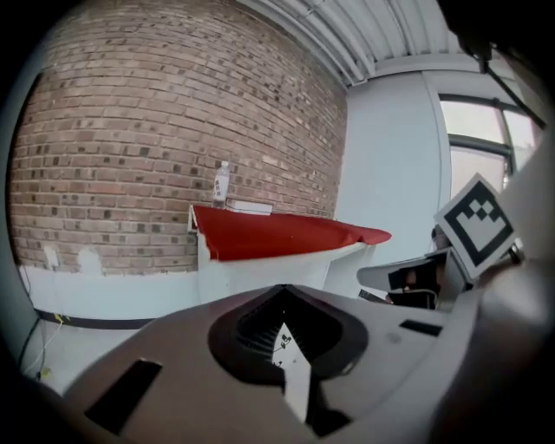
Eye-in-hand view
Question: depth of the surface at 250,170
Answer: ~75.2 centimetres.

Question: Given 23 centimetres, is the surface at 357,240 nearer the camera than that? Answer yes or no.
Answer: No.

Question: farther from camera: the surface at 169,303 or the surface at 211,237?
Answer: The surface at 169,303.

Question: Give me the depth of the surface at 386,119.
Answer: ~99.5 centimetres.

Question: Please tell me the depth of the surface at 186,274 as seen from the camera.
Answer: ~62.7 centimetres.

Question: What is the depth value of the surface at 368,128?
Answer: ~117.0 centimetres.

